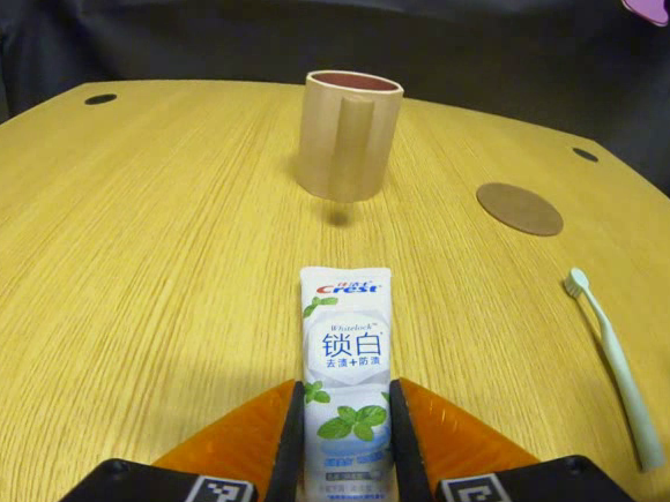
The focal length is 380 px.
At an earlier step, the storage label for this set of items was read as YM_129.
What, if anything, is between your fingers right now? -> A tube of Crest toothpaste
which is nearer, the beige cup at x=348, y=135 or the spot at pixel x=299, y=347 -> The spot at pixel x=299, y=347.
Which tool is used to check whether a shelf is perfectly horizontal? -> A spirit level
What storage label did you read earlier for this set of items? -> YM_129
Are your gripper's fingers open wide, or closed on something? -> They are closed on something.
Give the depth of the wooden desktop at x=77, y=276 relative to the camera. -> ~18.1 centimeters.
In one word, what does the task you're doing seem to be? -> Tidying
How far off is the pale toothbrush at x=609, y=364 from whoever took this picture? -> ~16.8 centimeters.
